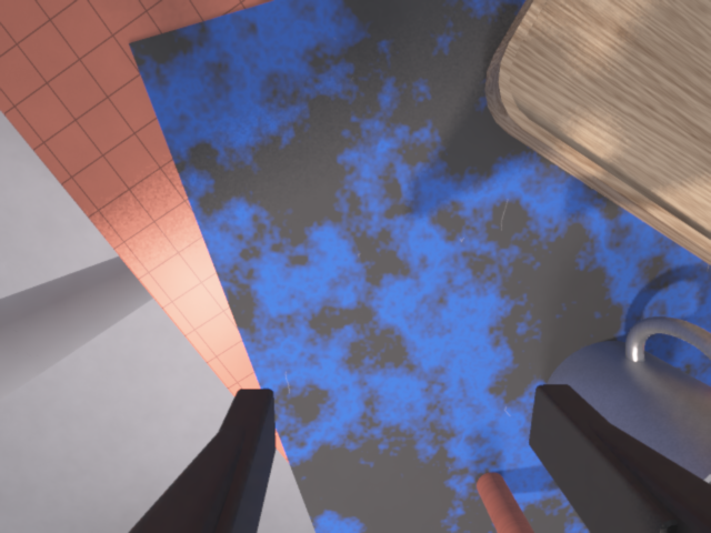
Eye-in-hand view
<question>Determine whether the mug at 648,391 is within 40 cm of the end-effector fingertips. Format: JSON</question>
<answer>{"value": true}</answer>
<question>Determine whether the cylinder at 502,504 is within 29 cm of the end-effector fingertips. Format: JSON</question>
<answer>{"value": true}</answer>
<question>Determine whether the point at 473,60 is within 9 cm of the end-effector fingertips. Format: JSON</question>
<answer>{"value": false}</answer>
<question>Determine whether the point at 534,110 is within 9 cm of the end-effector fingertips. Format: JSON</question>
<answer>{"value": false}</answer>
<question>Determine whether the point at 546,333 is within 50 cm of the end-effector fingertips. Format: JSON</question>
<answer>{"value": true}</answer>
